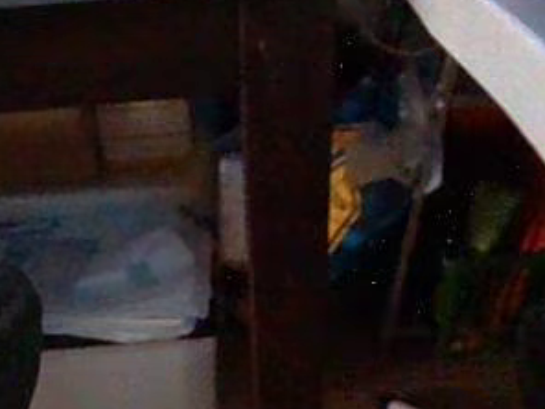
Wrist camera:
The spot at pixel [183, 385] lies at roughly 90.1 centimetres from the camera.
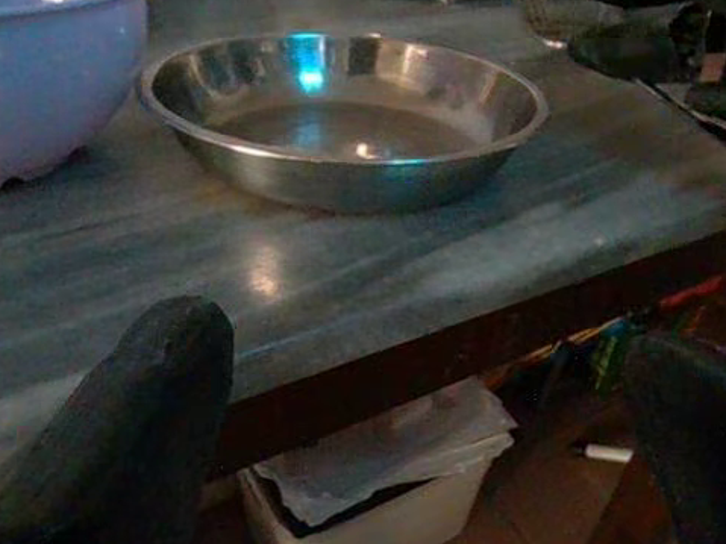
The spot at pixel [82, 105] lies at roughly 19.5 centimetres from the camera.
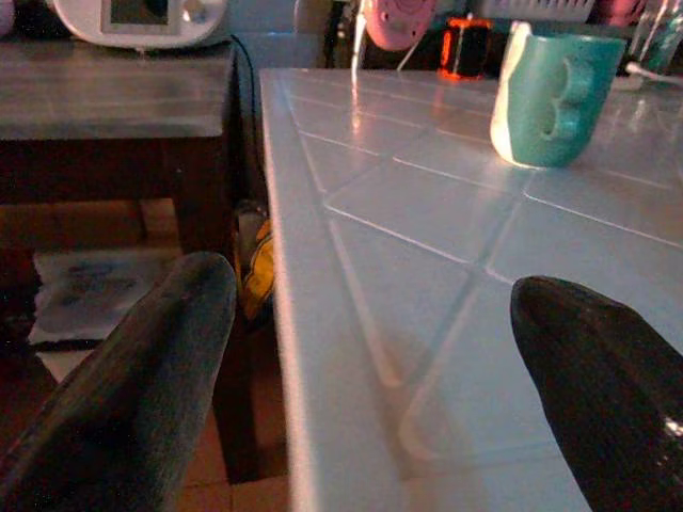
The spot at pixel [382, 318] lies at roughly 17.5 centimetres from the camera.
